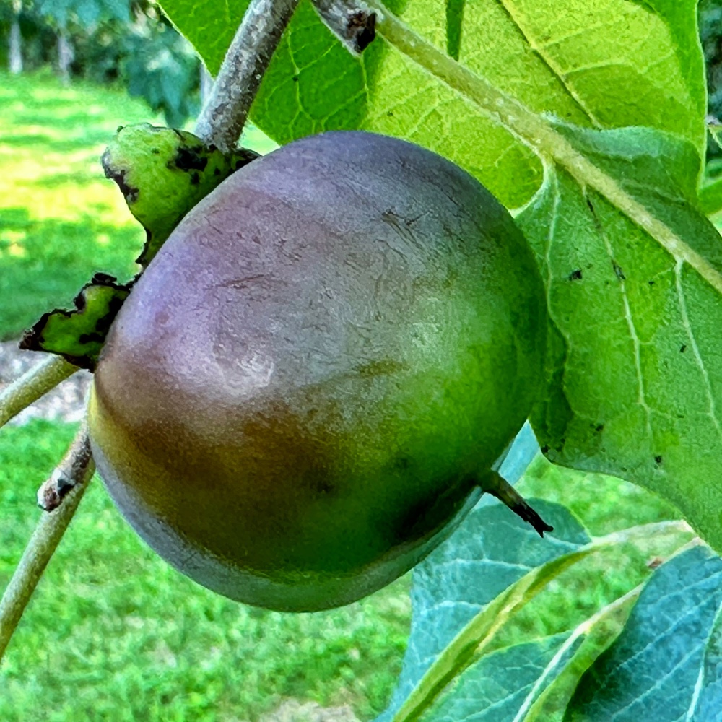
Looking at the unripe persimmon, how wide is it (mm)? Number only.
40
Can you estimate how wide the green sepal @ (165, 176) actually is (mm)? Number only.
12
